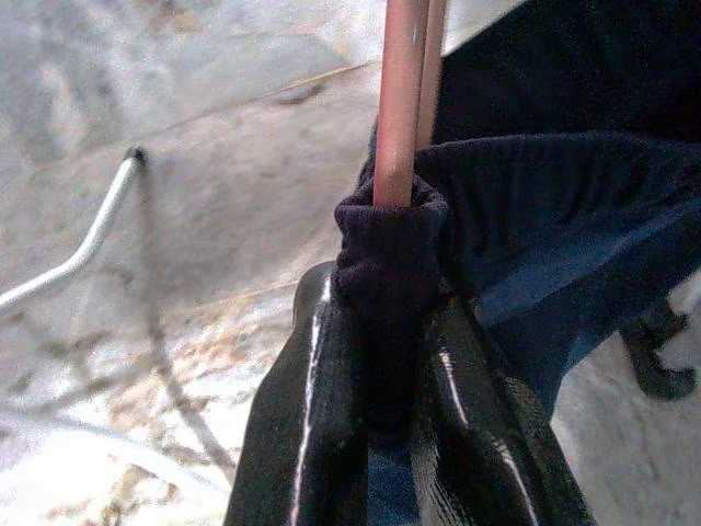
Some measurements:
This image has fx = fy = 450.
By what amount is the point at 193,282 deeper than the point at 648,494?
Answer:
The point at 193,282 is more remote from the camera than the point at 648,494 by 161mm.
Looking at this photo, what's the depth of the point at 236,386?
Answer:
The camera sees the point at 236,386 at a depth of 705mm.
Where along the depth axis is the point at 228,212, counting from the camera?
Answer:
The distance between the lens and the point at 228,212 is 746mm.
